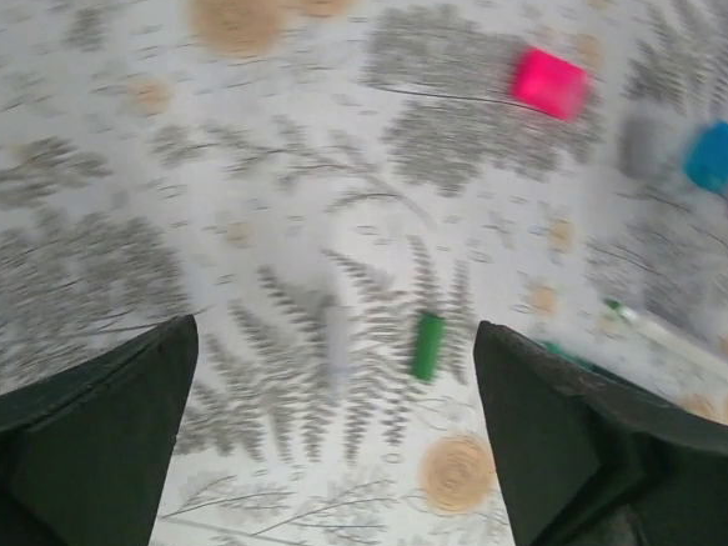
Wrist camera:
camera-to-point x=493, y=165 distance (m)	0.267
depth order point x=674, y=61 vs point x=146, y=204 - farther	point x=674, y=61
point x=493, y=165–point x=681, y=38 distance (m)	0.137
